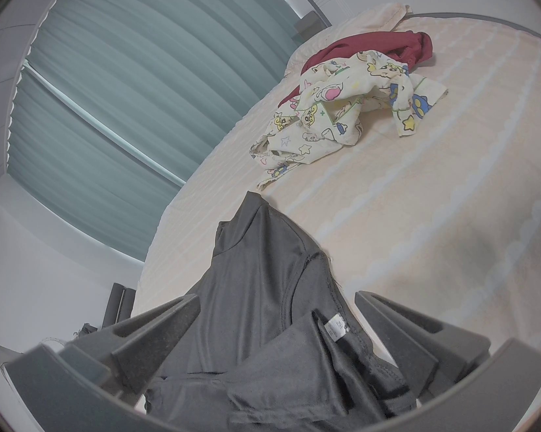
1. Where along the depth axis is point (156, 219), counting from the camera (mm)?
about 1773 mm
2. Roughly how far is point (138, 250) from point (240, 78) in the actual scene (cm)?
about 241.9 cm
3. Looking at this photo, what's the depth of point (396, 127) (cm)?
about 17.9 cm
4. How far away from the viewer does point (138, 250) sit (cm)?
about 199.1 cm
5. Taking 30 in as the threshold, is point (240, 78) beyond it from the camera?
yes
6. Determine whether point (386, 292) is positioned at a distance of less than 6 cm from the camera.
no
